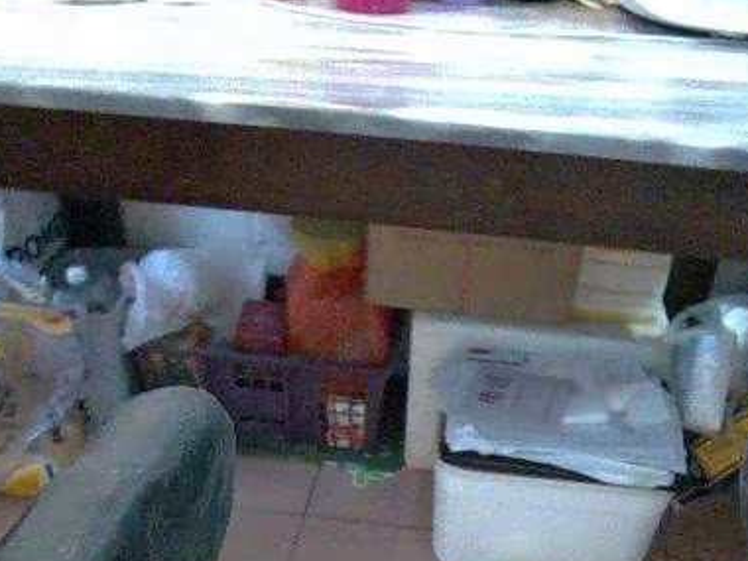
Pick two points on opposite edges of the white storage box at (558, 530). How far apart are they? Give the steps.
Actual size ≈ 28.8 cm
Edge pixels: (436, 512), (651, 544)
Size in the image = √((651 − 436)² + (544 − 512)²) = 217 px
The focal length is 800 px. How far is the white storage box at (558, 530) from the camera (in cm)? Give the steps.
Distance from the camera = focal length × actual size / size in the image = 800 × 28.8 / 217 = 106.2 cm
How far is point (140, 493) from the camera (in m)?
0.074
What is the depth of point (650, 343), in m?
1.138
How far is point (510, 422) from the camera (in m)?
1.015
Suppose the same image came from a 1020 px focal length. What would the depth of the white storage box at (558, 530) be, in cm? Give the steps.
Distance from the camera = focal length × actual size / size in the image = 1020 × 28.8 / 217 = 135.4 cm
